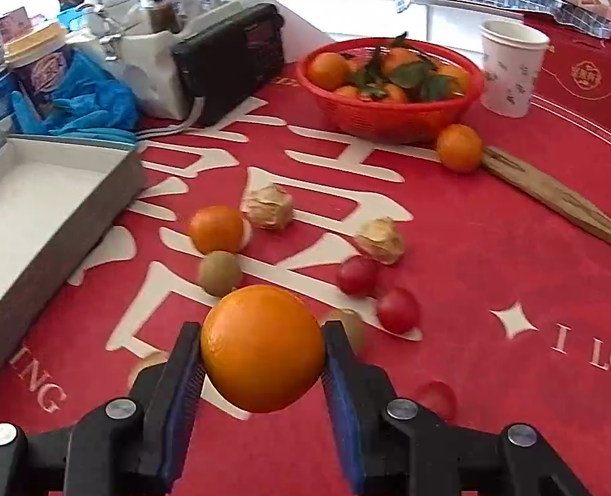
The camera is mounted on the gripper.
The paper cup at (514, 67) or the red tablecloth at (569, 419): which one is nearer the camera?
The red tablecloth.
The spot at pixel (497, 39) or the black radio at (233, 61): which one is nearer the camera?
The spot at pixel (497, 39).
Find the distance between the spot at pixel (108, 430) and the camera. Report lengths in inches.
I'd estimate 2.5 in.
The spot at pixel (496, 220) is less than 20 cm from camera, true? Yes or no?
no
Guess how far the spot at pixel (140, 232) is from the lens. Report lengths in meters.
Around 0.277 m.
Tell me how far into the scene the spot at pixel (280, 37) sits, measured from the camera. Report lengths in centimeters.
Somewhere near 42.6 cm.
